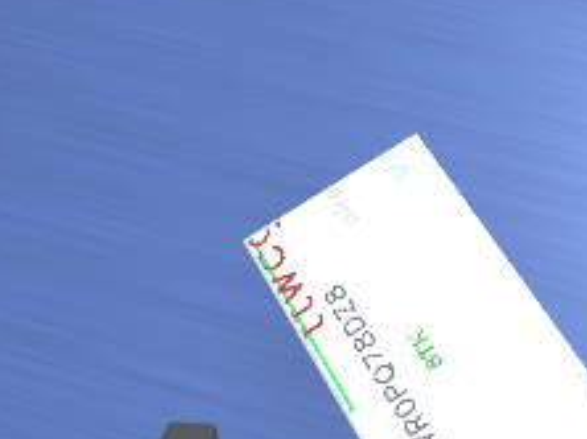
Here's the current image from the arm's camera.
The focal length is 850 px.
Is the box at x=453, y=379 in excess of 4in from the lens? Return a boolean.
true
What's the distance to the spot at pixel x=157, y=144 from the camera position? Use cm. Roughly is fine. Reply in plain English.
Seen from the camera, the spot at pixel x=157, y=144 lies at a depth of 23cm.
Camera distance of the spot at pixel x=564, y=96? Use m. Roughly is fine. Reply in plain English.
In this image, the depth of the spot at pixel x=564, y=96 is roughly 0.21m.
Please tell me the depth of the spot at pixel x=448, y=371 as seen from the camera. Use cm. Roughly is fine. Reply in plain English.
Looking through the camera, the spot at pixel x=448, y=371 is about 15cm away.
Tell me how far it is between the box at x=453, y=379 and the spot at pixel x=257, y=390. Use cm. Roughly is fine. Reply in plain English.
Measured in 3D, the distance from the box at x=453, y=379 to the spot at pixel x=257, y=390 is 7cm.
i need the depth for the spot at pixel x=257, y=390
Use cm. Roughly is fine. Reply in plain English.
The spot at pixel x=257, y=390 lies at roughly 20cm from the camera.
